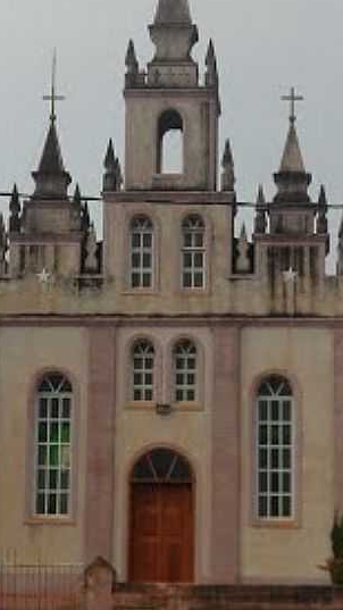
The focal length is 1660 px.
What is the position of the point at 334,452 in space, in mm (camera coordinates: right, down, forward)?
(3586, 3243, 36869)

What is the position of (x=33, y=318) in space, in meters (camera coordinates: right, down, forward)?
(-3.14, 0.31, 37.83)

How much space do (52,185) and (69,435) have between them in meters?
5.90

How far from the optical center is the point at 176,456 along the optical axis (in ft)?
123

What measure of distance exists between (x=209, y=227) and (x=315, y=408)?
4784mm

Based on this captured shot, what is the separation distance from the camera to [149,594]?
876 inches

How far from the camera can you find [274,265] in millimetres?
37814

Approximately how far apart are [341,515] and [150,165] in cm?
923

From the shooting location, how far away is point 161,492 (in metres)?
37.4

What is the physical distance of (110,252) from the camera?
3820cm

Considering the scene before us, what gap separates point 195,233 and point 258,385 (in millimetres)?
3842

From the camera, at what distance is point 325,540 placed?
36533mm

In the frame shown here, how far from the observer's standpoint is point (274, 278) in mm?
37769

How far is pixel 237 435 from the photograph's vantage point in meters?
37.1

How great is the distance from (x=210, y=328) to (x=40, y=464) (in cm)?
488

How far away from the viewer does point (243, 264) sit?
3802 centimetres

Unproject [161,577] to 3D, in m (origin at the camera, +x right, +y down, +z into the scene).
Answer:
(-0.21, 5.99, 36.99)

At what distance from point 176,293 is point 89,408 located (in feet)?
10.8
